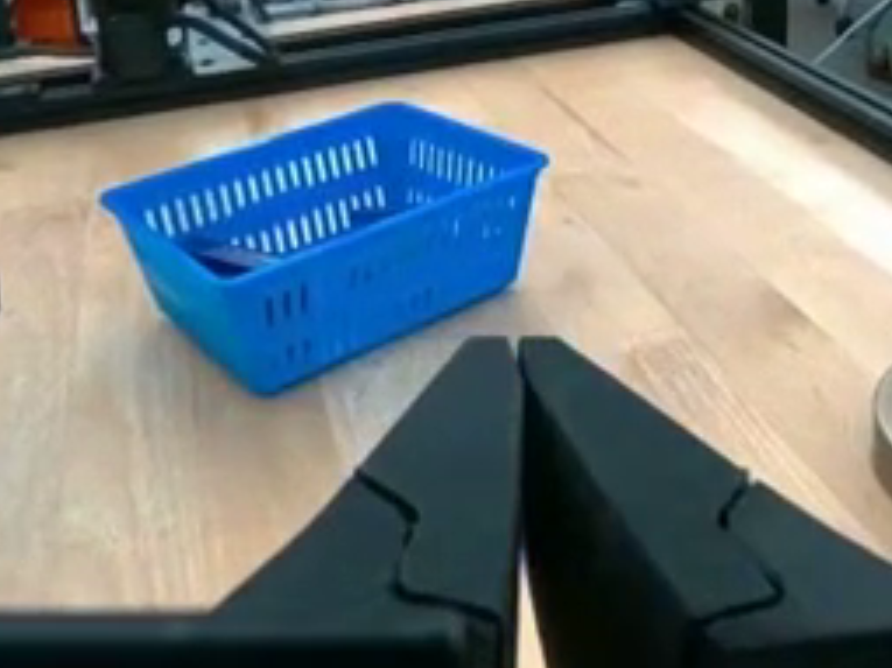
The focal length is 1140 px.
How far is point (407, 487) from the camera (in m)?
0.073
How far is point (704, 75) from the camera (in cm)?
70.1
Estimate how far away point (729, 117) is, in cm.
63.0
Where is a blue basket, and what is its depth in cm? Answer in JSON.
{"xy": [292, 201], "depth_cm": 50.3}
